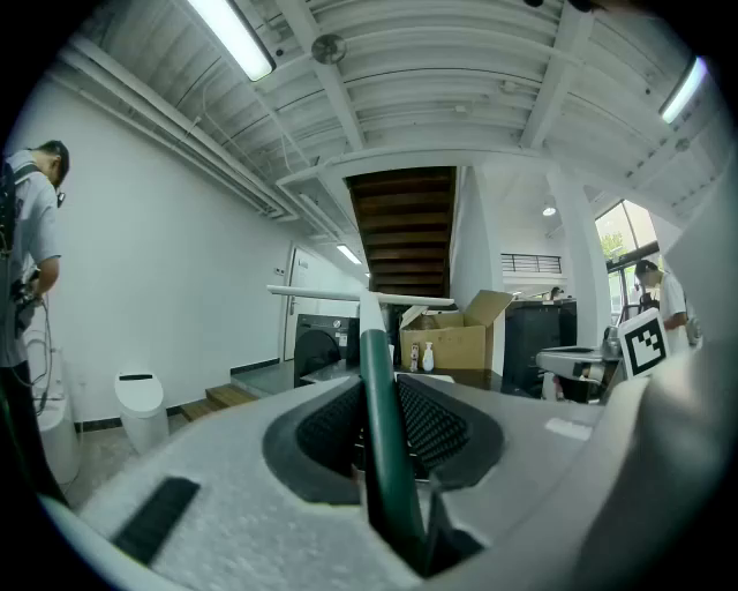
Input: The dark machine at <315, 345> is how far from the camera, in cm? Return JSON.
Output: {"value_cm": 145.6}
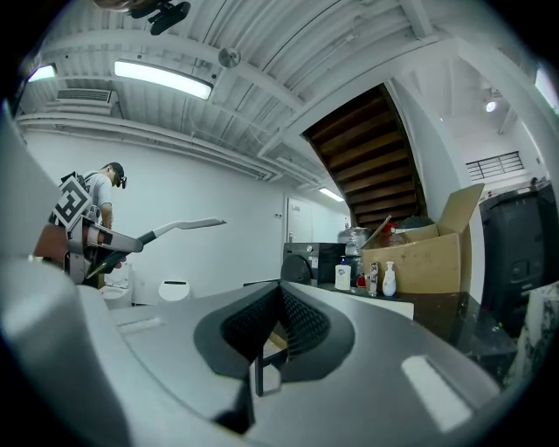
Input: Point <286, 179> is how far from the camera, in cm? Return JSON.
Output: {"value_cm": 315.8}
